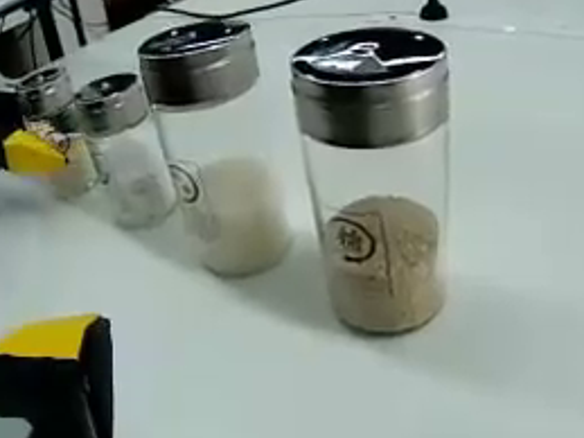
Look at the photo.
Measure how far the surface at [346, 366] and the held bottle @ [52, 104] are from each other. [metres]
Around 0.256 m.
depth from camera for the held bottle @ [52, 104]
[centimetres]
Around 30.0 cm.
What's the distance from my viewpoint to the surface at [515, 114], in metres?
Around 0.331 m.
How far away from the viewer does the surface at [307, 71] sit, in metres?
Around 0.148 m.
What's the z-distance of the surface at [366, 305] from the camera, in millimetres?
Around 196 mm.
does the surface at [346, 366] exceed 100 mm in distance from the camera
Yes.
